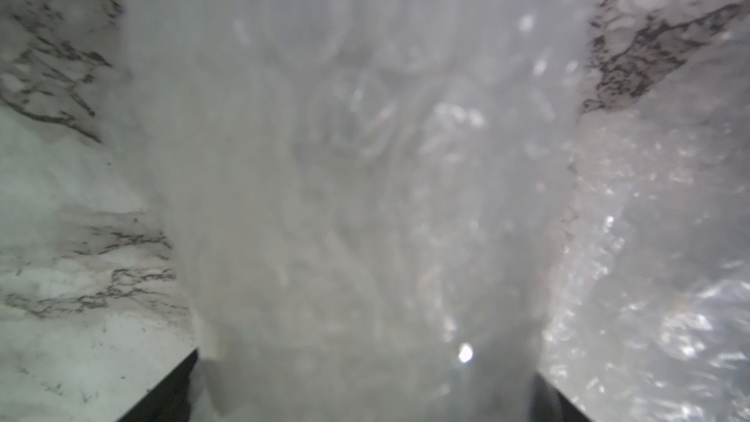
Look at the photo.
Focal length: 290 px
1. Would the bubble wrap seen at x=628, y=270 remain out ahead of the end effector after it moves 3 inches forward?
No
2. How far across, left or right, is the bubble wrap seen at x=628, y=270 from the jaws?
About 4.9 inches right.
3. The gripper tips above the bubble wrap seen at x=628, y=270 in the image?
No.
